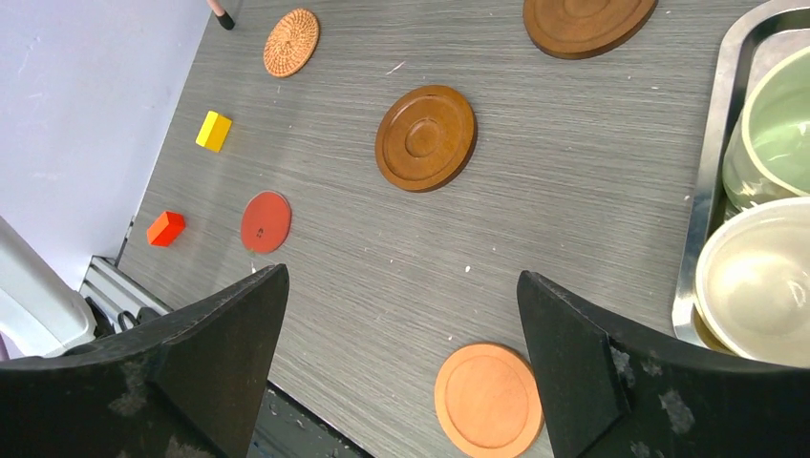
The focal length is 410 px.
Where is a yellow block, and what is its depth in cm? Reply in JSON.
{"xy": [214, 131], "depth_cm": 57.5}
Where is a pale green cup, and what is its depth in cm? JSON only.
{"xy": [778, 124], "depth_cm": 25.6}
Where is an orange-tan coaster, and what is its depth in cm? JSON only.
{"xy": [488, 398], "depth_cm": 32.9}
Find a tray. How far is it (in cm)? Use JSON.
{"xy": [712, 191], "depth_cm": 27.6}
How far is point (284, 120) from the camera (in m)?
0.534
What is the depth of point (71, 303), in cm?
39.9
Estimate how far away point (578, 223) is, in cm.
32.7
